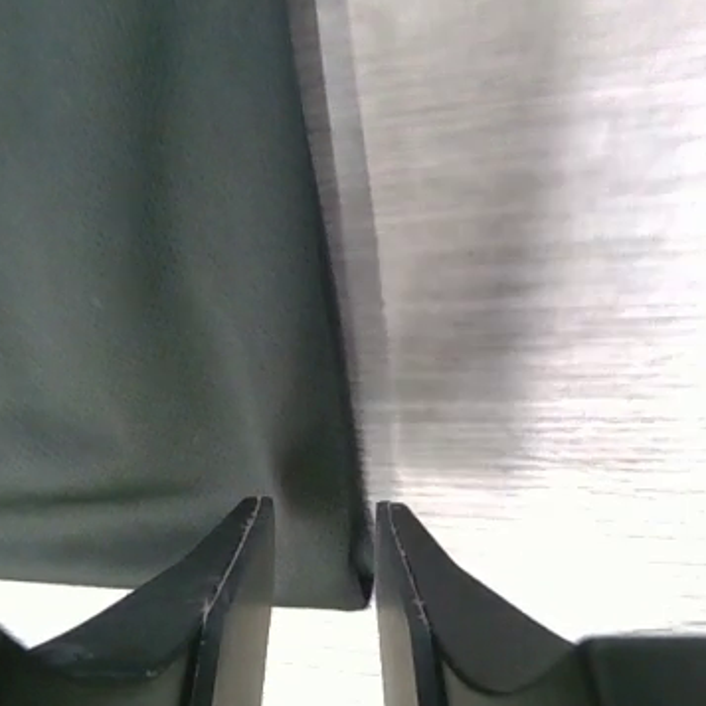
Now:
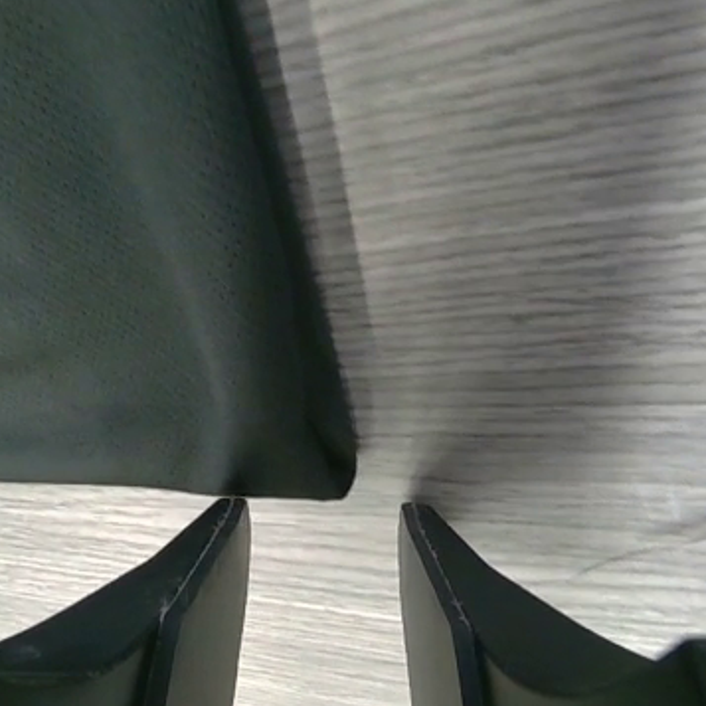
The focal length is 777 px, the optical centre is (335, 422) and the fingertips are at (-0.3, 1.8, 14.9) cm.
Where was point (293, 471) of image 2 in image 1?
[325, 575]
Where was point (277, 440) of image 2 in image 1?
[314, 543]
